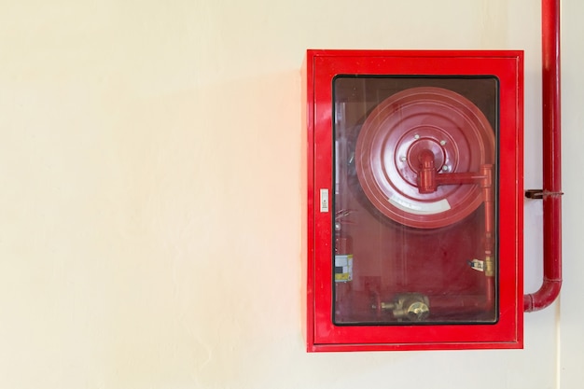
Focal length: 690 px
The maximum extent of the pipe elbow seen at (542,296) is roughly 18 centimeters.
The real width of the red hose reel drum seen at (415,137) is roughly 51 centimeters.
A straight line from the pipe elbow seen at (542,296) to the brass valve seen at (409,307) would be 54 centimeters long.
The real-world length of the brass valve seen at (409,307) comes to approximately 20 centimeters.
